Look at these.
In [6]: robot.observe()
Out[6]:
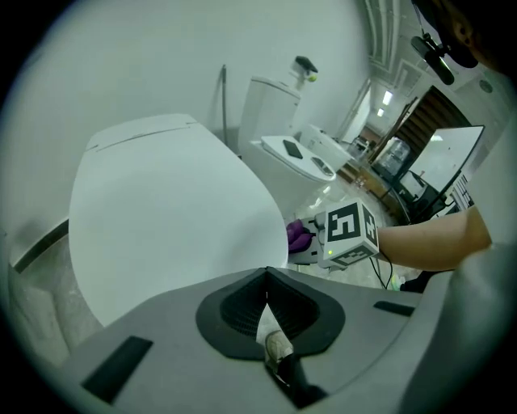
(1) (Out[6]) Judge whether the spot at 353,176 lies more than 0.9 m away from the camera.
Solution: yes
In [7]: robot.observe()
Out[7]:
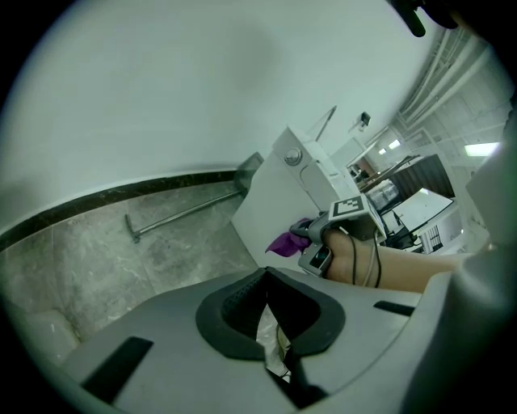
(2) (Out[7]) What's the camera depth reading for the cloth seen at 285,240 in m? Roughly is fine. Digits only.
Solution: 0.3
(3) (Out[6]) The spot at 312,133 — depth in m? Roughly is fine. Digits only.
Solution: 1.2
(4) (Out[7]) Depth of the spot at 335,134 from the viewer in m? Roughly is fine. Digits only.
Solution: 1.0
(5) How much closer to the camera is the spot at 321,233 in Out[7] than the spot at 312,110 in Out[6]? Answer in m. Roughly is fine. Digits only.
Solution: 1.1
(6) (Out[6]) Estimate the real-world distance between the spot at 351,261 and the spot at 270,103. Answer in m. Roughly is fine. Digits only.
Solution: 0.7
